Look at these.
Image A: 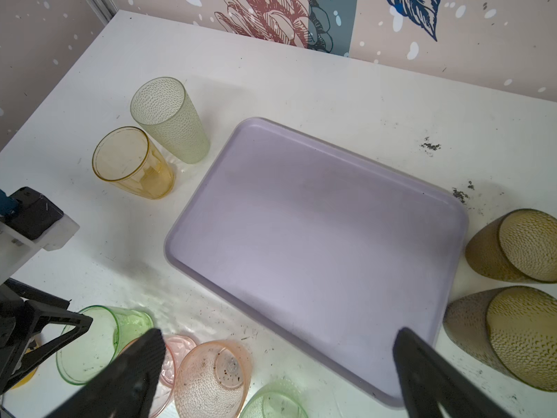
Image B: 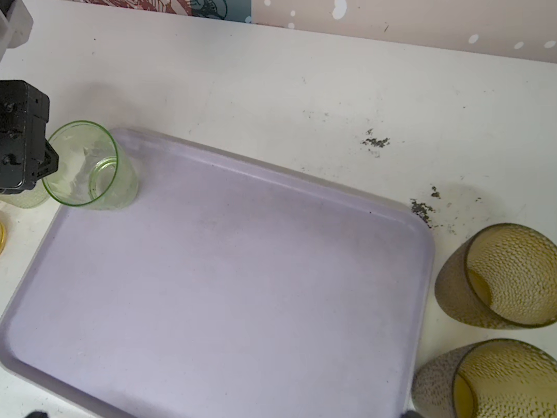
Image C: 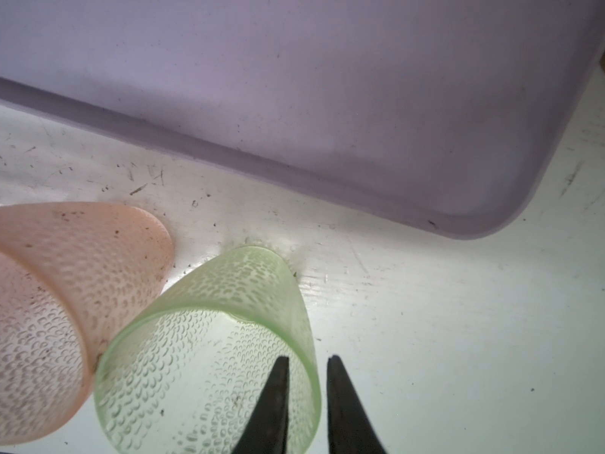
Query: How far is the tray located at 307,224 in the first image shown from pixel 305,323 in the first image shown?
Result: ~12.8 cm
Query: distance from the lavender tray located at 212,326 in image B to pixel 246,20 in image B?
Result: ~38.8 cm
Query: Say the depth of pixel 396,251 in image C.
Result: ~15.1 cm
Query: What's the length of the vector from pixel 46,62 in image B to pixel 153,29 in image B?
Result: ~15.3 cm
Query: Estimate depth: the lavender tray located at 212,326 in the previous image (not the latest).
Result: ~32.7 cm
